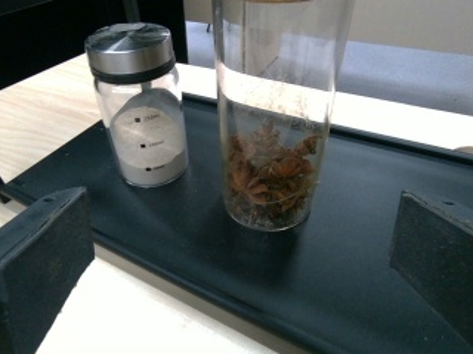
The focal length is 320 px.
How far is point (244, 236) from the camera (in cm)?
21.5
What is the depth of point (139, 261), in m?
0.20
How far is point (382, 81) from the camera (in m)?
1.79
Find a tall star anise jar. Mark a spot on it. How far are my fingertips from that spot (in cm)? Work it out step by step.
Where the fingertips would meet: pixel (235, 201), depth: about 11.2 cm
Tall star anise jar: pixel (275, 117), depth: about 16.1 cm
Forward = object depth - fingertip depth = 16.1 - 11.2 = 4.9 cm
Right of the fingertips: about 2.4 cm
Down from the fingertips: about -3.9 cm
Distance = sqrt(forward^2 + right^2 + down^2) = sqrt(4.9^2 + 2.4^2 + (-3.9)^2) = 6.7 cm
